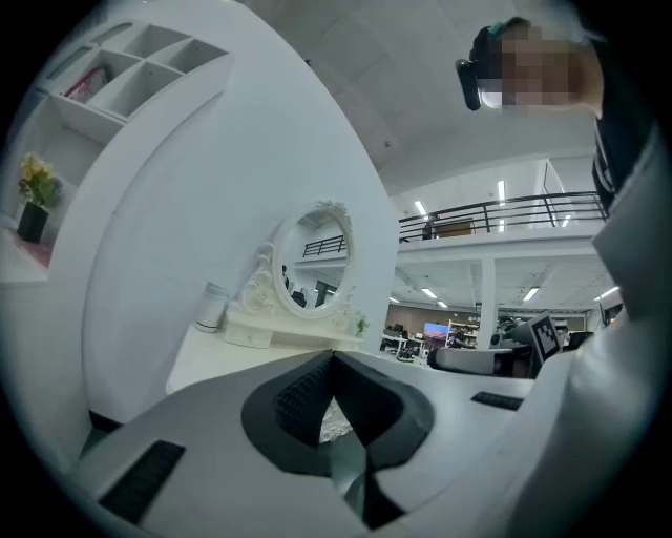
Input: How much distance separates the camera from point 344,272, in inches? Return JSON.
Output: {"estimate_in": 40.9}
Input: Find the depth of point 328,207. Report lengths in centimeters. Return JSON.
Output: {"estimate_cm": 89.4}
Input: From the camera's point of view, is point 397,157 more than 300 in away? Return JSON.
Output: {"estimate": false}
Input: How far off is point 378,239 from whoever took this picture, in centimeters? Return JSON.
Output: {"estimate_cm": 136.9}
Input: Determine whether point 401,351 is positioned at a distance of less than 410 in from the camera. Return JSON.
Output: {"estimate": true}
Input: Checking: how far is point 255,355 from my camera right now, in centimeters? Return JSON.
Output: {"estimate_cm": 46.3}
